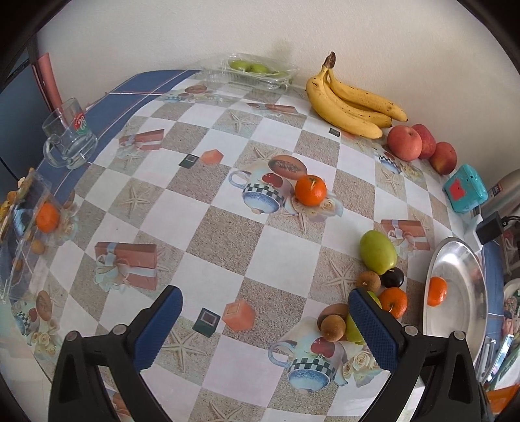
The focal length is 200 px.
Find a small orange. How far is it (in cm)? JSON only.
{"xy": [311, 188], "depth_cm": 21.0}
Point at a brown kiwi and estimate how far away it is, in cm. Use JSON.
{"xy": [369, 280], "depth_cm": 18.1}
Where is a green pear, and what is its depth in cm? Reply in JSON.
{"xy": [378, 254], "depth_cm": 18.4}
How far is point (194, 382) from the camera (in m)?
0.140
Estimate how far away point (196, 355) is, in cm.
15.3
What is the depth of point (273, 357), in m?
0.159
